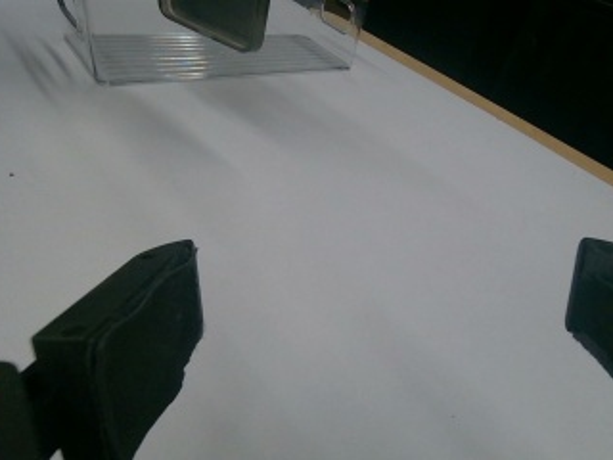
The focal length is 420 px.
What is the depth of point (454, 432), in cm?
16.9
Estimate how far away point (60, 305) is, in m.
0.17
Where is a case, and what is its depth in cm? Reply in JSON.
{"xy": [135, 48], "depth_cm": 32.2}
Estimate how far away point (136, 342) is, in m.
0.07
